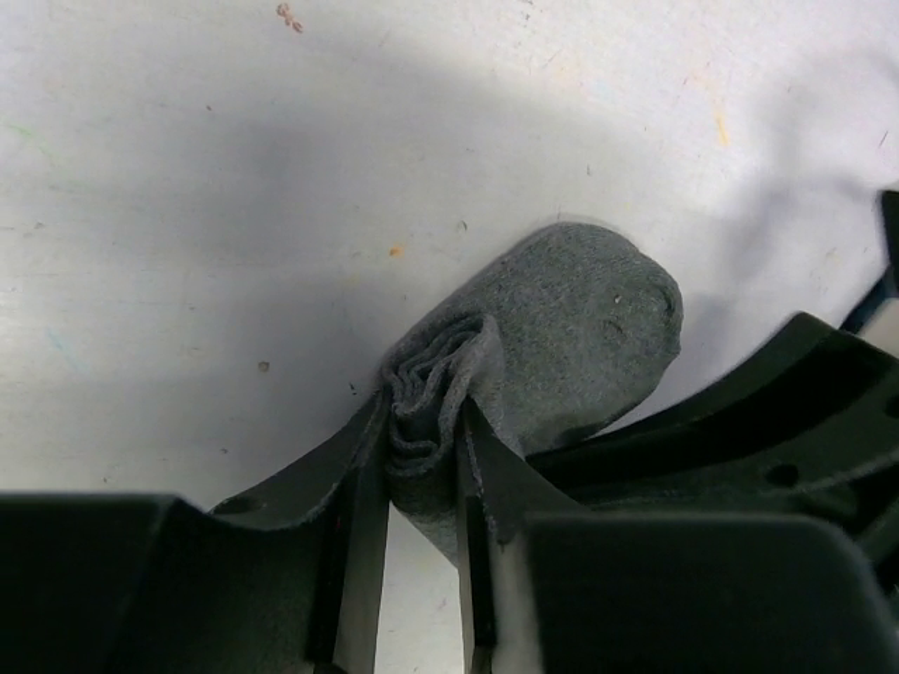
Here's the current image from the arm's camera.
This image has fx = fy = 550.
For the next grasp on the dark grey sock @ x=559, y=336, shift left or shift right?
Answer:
Right, I think.
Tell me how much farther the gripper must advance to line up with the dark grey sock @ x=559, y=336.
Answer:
Estimated 32 millimetres.
